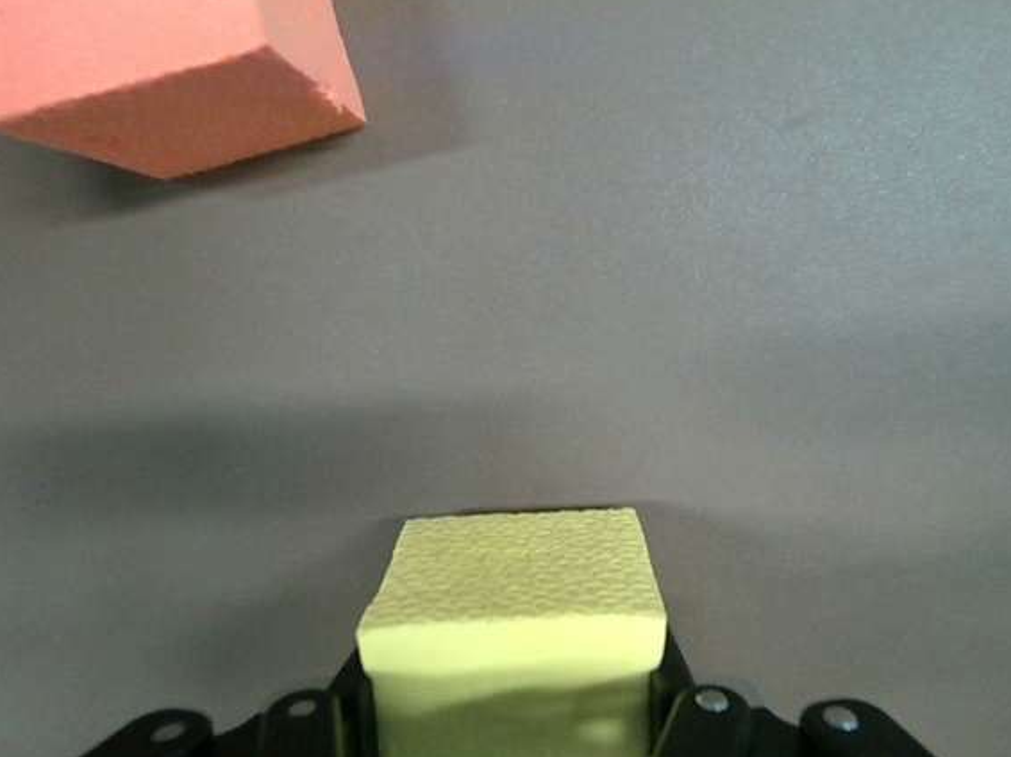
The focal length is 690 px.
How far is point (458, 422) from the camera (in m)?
0.192
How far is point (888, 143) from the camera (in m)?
0.179
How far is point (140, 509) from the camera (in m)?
0.200
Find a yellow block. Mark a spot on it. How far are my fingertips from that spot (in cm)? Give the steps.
Where the fingertips would meet: at (523, 632), depth ≈ 16.4 cm
Yellow block: at (511, 629), depth ≈ 12.1 cm
Ahead = object depth - fingertip depth = 12.1 - 16.4 = -4.3 cm
Right of the fingertips ≈ 0.1 cm
Down from the fingertips ≈ -1.6 cm
Straight-line distance = sqrt(ahead^2 + right^2 + down^2) = sqrt((-4.3)^2 + 0.1^2 + (-1.6)^2) = 4.6 cm
